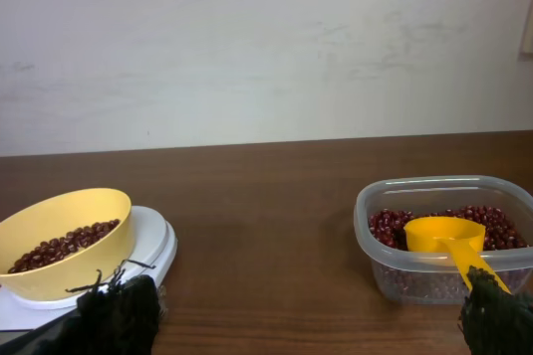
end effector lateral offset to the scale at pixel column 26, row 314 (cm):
left 25
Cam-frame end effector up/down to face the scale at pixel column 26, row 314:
down
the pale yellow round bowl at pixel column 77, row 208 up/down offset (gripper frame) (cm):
down 10
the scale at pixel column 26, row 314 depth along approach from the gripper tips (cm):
13
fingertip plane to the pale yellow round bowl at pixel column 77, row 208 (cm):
22
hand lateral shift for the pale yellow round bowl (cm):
left 25
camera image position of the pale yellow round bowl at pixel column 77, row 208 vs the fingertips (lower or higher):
higher
